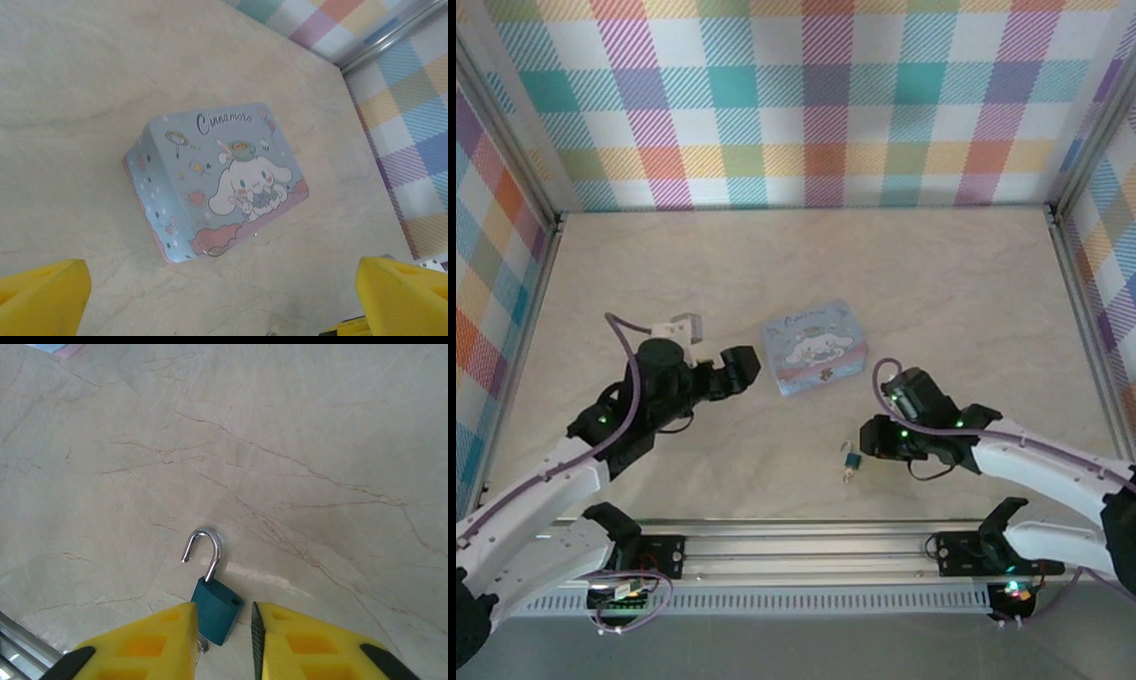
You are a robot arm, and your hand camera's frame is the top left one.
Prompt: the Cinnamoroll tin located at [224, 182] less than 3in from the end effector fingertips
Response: No.

